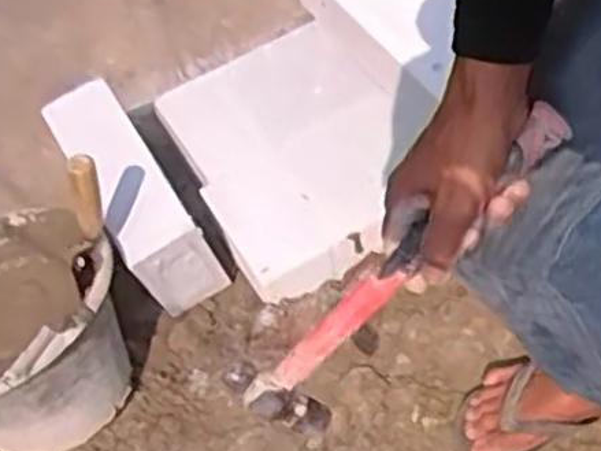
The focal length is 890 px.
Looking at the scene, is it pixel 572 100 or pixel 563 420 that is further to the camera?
pixel 563 420

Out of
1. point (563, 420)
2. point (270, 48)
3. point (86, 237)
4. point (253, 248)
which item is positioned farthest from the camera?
point (270, 48)

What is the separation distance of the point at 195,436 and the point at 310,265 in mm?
266

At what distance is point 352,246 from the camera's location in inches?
46.26

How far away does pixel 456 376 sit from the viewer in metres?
1.03

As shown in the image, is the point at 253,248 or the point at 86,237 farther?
the point at 253,248

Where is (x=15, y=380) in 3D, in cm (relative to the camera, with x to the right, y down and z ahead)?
(-28.7, 15.7, 93.8)

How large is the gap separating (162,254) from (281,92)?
0.34 m

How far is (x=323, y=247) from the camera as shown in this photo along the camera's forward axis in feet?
3.80

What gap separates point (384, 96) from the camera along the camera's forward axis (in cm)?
126.8

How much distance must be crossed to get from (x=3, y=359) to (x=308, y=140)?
1.588 feet

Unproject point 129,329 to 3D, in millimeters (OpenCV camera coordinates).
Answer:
(-219, 135, 1180)

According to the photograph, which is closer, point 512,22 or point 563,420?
point 512,22

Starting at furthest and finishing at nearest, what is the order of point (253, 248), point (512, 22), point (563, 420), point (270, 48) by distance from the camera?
point (270, 48) → point (253, 248) → point (563, 420) → point (512, 22)

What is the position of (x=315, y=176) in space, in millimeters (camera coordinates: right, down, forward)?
(22, -68, 1219)

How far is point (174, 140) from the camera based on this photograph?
1.26 m

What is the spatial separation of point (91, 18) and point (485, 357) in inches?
33.54

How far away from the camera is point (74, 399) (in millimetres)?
1035

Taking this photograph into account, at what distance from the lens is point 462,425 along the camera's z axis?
975mm

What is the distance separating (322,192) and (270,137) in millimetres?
122

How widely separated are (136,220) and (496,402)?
1.564ft

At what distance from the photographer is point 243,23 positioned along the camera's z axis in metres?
1.44

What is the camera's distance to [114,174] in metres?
1.10
